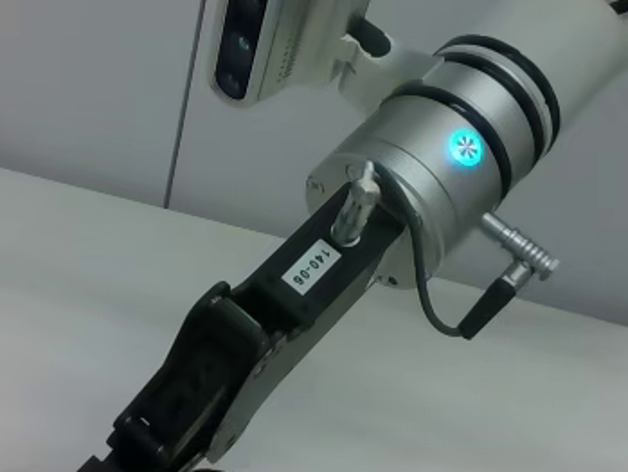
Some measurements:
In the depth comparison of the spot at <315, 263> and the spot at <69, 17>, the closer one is the spot at <315, 263>.
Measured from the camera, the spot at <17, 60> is 0.831 metres away.
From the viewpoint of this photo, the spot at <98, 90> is 0.832 metres away.
